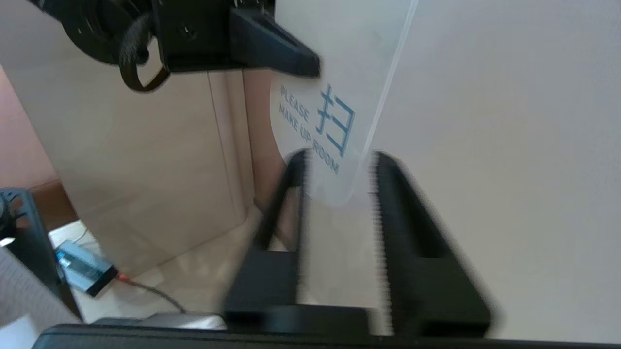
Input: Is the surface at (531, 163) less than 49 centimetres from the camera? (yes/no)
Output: yes
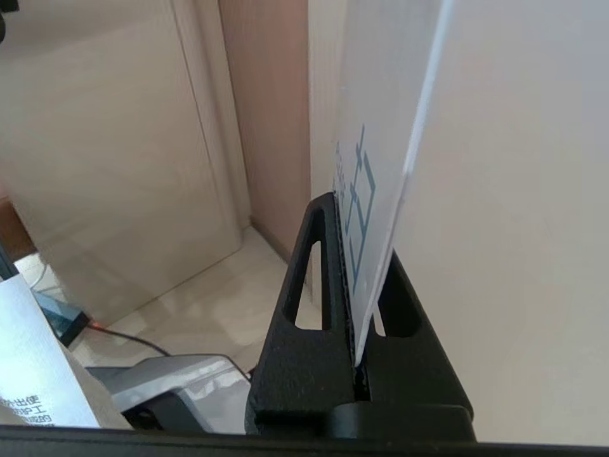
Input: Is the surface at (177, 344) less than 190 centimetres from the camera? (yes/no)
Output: yes
